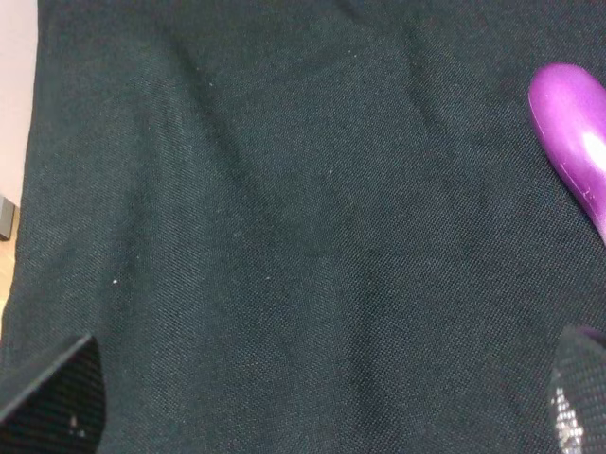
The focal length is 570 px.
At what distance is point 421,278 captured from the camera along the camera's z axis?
365 mm

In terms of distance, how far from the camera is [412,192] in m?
0.393

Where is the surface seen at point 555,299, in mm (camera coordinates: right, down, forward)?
(151, 45, 348)

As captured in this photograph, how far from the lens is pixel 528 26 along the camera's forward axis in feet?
1.442

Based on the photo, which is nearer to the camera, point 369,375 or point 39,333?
point 369,375

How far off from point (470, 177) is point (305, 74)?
15.2cm

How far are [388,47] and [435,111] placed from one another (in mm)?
70

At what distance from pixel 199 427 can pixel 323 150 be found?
0.204 metres

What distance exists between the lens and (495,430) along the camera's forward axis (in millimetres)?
321

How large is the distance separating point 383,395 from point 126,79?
0.319 m

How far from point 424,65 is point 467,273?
16.9cm

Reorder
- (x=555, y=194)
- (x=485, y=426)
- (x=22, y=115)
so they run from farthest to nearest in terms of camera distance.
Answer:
(x=22, y=115) > (x=555, y=194) > (x=485, y=426)

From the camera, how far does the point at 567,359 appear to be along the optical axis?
107 mm

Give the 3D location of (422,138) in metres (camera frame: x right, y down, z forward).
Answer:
(0.085, -0.061, 0.410)

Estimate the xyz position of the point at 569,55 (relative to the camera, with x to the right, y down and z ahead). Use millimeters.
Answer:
(194, -123, 423)

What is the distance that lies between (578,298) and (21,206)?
389 millimetres

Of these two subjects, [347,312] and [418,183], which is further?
[418,183]

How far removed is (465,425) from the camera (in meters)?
0.324

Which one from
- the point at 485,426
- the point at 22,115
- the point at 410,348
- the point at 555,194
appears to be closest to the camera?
the point at 485,426

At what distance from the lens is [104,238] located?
0.408 meters

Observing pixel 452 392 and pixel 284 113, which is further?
pixel 284 113

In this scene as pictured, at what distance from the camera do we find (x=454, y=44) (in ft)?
1.450

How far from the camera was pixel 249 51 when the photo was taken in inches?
18.46
